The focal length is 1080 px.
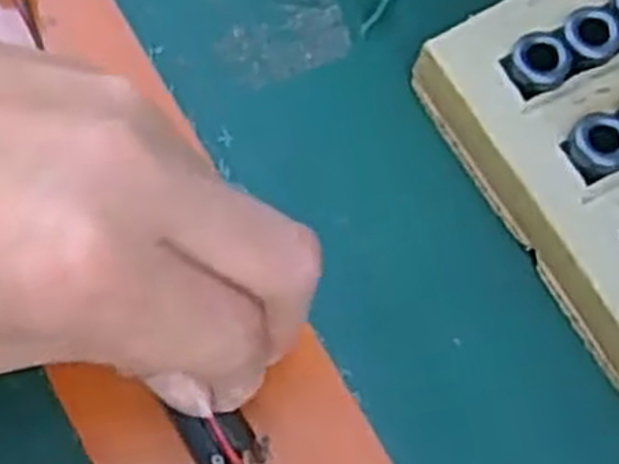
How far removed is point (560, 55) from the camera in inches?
12.57

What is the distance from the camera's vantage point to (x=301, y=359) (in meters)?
0.31

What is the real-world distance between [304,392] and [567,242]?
0.09 m

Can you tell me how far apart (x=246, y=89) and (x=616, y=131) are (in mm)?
113

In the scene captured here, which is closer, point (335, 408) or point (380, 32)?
point (335, 408)

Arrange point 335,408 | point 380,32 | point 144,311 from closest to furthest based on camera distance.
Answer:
point 144,311
point 335,408
point 380,32

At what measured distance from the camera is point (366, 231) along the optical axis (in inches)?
13.28

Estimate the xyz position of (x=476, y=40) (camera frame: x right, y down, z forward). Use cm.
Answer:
(5.0, -5.8, 32.9)

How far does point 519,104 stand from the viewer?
1.063ft

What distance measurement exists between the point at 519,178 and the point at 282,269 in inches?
4.02

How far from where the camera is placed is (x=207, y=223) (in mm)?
229

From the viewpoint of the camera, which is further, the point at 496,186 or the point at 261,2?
the point at 261,2

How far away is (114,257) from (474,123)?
15.0cm

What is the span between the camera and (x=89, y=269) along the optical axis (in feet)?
0.67

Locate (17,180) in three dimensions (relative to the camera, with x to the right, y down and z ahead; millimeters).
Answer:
(-57, -10, 208)

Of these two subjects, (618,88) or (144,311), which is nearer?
(144,311)

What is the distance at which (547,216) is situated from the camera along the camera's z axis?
31.5 cm

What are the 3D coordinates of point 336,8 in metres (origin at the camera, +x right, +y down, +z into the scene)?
(0.009, -0.074, 0.358)

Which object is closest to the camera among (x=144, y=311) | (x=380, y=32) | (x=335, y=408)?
(x=144, y=311)

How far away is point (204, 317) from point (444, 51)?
0.14 meters

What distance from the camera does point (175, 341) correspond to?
0.23m

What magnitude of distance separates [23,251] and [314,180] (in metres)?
0.15

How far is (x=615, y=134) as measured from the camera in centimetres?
31.2
